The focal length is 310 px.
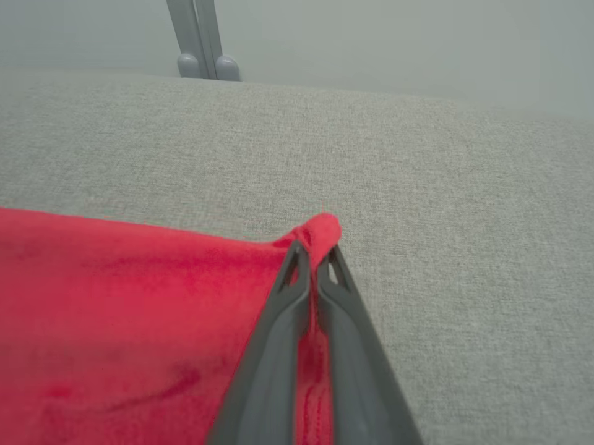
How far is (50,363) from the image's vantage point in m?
0.121

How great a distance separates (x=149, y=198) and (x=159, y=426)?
0.391 feet

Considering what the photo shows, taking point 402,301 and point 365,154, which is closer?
point 402,301

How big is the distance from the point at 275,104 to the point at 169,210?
131 mm

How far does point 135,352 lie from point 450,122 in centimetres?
27.1

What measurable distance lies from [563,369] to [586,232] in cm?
10.1

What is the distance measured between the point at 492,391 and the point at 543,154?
19.9cm

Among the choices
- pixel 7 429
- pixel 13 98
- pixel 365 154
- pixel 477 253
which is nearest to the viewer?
pixel 7 429

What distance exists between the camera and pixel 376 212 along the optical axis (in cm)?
18.7

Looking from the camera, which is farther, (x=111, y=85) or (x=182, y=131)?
(x=111, y=85)

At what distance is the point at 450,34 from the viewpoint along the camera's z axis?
1.511 ft

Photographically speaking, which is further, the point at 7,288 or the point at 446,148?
the point at 446,148

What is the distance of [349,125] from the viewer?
238mm

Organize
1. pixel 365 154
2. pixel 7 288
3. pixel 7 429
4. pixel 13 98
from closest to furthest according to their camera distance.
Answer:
pixel 7 429
pixel 7 288
pixel 365 154
pixel 13 98

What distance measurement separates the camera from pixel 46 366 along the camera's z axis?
0.121m

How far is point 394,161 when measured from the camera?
21.6 centimetres

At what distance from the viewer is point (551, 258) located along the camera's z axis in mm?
177

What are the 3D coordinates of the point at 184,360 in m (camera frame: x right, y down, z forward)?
(-0.044, 0.054, 0.119)

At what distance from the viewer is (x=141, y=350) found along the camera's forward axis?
4.85 inches

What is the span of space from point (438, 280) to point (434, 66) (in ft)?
1.560

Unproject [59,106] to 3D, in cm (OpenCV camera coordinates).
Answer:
(-18.5, -9.0, 23.4)

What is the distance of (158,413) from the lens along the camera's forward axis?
0.378ft

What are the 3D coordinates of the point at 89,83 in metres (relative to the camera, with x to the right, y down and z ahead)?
(-0.179, -0.120, 0.259)
